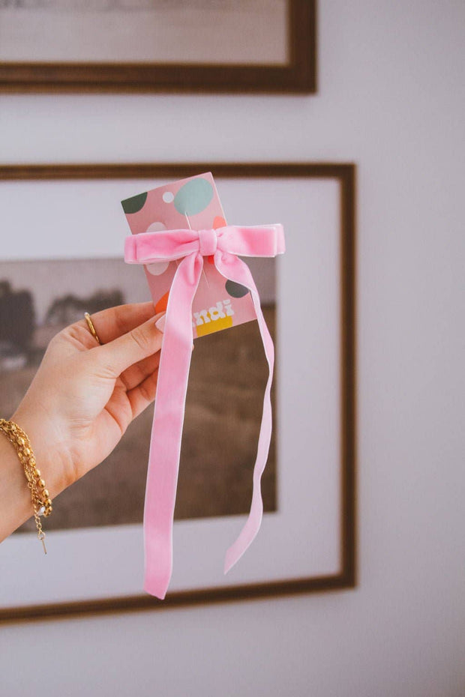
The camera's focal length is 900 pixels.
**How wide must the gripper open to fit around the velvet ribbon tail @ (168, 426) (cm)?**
1.6 cm.

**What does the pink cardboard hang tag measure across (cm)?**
5.5 cm.

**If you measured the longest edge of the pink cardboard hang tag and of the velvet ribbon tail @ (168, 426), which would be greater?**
The velvet ribbon tail.

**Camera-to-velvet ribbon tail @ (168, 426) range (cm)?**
52.3 cm.

